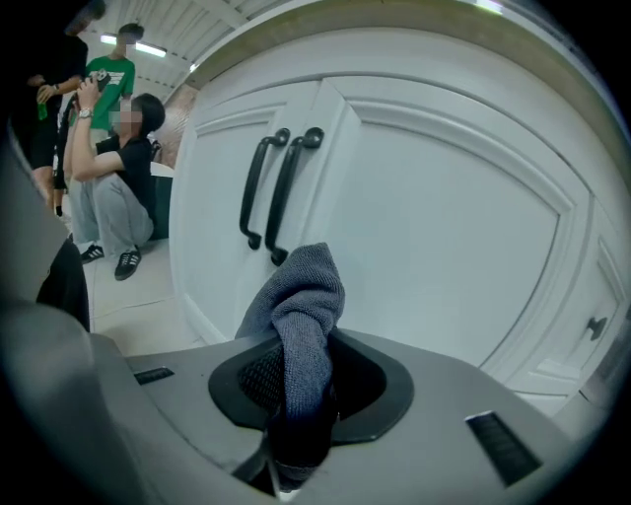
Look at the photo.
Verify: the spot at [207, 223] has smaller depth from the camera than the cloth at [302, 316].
no
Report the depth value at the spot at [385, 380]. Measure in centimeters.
4 cm
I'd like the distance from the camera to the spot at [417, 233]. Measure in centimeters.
9 cm
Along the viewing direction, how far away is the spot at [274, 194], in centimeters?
11 cm
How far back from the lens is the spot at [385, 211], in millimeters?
98 mm
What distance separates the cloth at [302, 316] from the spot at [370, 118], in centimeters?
15 cm
